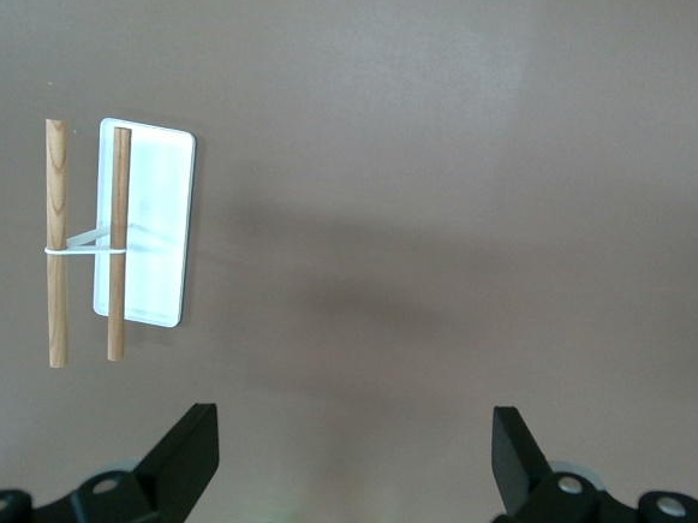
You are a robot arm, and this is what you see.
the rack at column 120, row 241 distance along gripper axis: 28.9 centimeters
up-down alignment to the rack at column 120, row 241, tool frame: 3.6 centimeters up
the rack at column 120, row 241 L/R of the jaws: left
